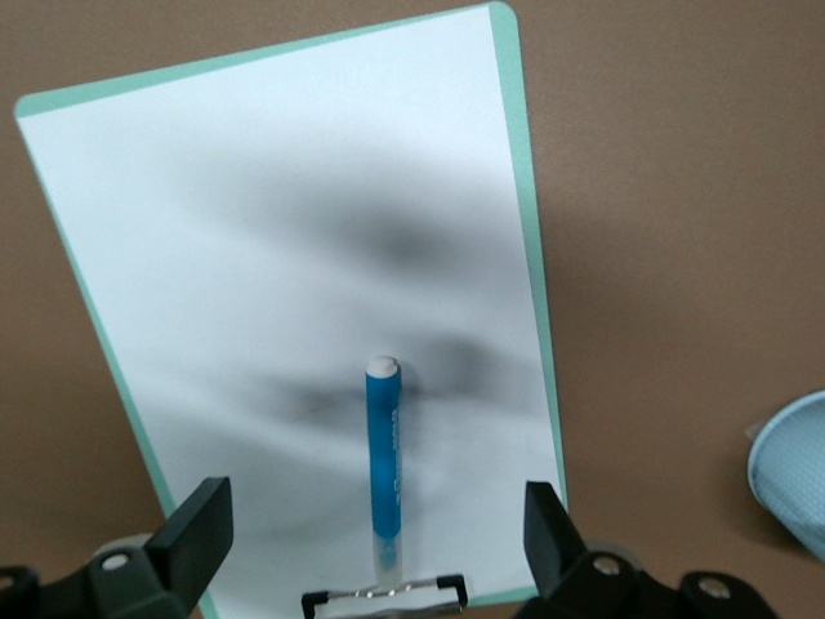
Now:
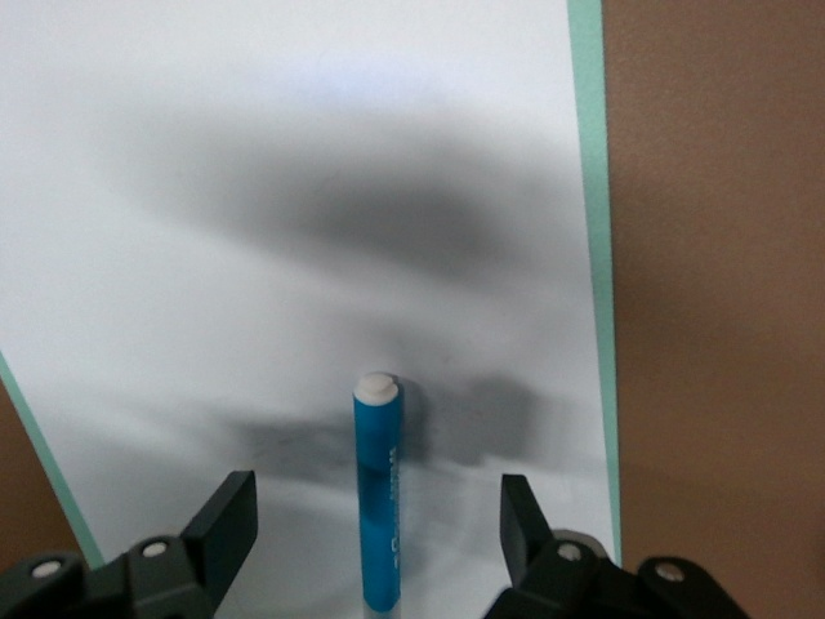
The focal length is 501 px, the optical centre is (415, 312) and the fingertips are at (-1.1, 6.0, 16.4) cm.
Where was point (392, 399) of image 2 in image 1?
[393, 374]
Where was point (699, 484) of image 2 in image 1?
[621, 424]
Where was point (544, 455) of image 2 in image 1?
[502, 405]
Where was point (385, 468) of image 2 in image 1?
[389, 425]
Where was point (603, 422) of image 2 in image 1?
[544, 379]
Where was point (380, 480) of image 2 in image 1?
[385, 434]
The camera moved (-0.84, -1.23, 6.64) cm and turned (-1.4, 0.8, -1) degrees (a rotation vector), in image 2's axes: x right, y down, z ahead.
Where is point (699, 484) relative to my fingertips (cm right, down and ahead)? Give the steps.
In image 1: (621, 424)
Lens distortion: small
Without the rotation = (621, 424) rotated by (1.4, -0.8, 1) degrees = (610, 414)
Shift in x = 610 − 699 = -89 px
Pixels from centre = 610 − 415 = 195 px
Depth = (focal length × move right − pixels from centre × move ahead) / shift = (501 × (-0.84) − 195 × 6.64) / (-89) = (-420.84 − 1294.8) / (-89) = -1715.64 / (-89) = 19.3 cm
Right of the camera ≈ 11.1 cm
Down from the camera ≈ 6.7 cm
From the fingertips = (right, down, depth) − fingertips = (11.1, 6.7, 19.3) − (-1.1, 6.0, 16.4) = (12.2, 0.7, 2.9) cm
Is that point where the fingertips would close? no
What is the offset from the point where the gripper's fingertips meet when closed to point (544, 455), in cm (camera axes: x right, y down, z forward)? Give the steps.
In image 1: (502, 405)
Lens distortion: small
Without the rotation = (502, 405) rotated by (1.4, -0.8, 1) degrees = (493, 394)
Shift in y = 394 − 455 = -61 px
Pixels from centre = 394 − 312 = 82 px
Depth = (focal length × move down − pixels from centre × move ahead) / shift = (501 × (-1.23) − 82 × 6.64) / (-61) = (-616.23 − 544.48) / (-61) = -1160.71 / (-61) = 19.0 cm
Right of the camera = (x − centre x) × depth / focal length = (544 − 415) × 19.0 / 501 = 4.9 cm
Down from the camera = (y − centre y) × depth / focal length = (455 − 312) × 19.0 / 501 = 5.4 cm
From the fingertips = (right, down, depth) − fingertips = (4.9, 5.4, 19.0) − (-1.1, 6.0, 16.4) = (6.0, -0.6, 2.6) cm
Is that point where the fingertips would close? no
